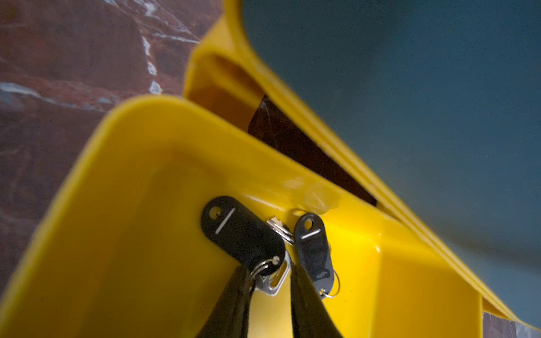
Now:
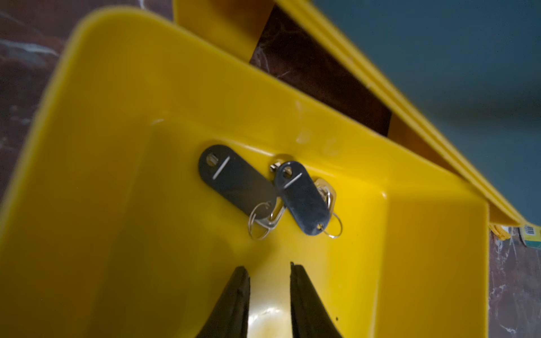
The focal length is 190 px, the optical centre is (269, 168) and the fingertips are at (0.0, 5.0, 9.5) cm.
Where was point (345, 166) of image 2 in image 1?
[342, 220]
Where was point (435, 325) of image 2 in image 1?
out of view
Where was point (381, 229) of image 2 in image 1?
[375, 285]
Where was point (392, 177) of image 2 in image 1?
[386, 234]
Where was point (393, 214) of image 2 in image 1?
[386, 269]
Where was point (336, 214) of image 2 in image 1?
[335, 272]
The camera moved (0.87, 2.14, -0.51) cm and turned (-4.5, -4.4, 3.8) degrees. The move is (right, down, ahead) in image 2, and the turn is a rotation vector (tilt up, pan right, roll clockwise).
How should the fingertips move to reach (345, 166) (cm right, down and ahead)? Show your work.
Match in image 1: (342, 220)
Lens distortion: small
With the camera's turn undone = (342, 220) rotated by (4.5, 4.4, -3.8) degrees = (361, 200)
Parallax in y = 200 - 166 = 34 px
Pixels from centre = 200 - 168 = 32 px
Depth = (focal length × move down - pixels from centre × move ahead) / parallax = (190 × 2.14 - 32 × (-0.51)) / 34 = (406.6 - (-16.32)) / 34 = 422.92 / 34 = 12.4 cm
Right of the camera = (x - centre x) × depth / focal length = (345 - 269) × 12.4 / 190 = 5.0 cm
Down from the camera = (y - centre y) × depth / focal length = (166 - 168) × 12.4 / 190 = -0.1 cm
From the fingertips = (right, down, depth) - fingertips = (5.0, -0.1, 12.4) - (0.0, 5.0, 9.5) = (5.0, -5.1, 2.9) cm
Between the fingers? no
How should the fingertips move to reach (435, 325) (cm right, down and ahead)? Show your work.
Match in image 1: out of view, so can't triangulate
Depth by eye ≈ 11.5 cm
Right of the camera ≈ 10.1 cm
Down from the camera ≈ 9.0 cm
From the fingertips = (right, down, depth) - fingertips = (10.1, 9.0, 11.5) - (0.0, 5.0, 9.5) = (10.1, 4.0, 2.0) cm
Between the fingers? no
